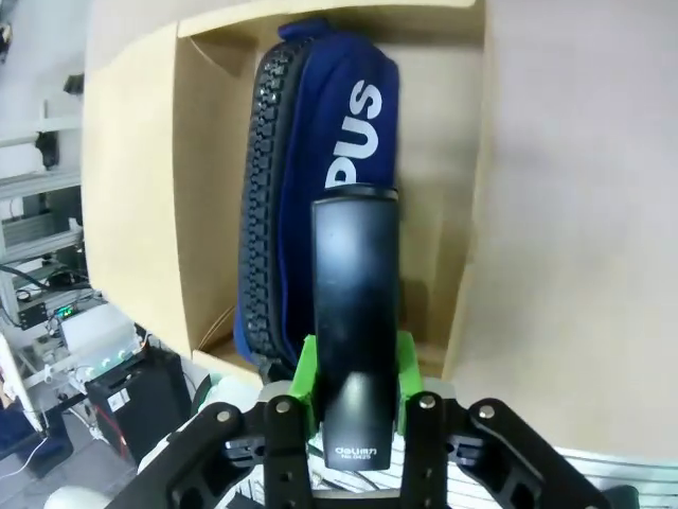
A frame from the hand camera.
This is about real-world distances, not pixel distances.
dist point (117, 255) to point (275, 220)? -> I'd say 21.7 centimeters.
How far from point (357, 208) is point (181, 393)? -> I get 211.9 centimeters.
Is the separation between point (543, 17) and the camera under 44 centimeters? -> Yes
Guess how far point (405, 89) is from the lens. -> Looks like 24.0 centimeters.
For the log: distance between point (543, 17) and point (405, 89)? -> Roughly 11.0 centimeters.
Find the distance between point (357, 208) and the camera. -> I'd say 11.2 centimeters.
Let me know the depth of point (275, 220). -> About 18.4 centimeters.
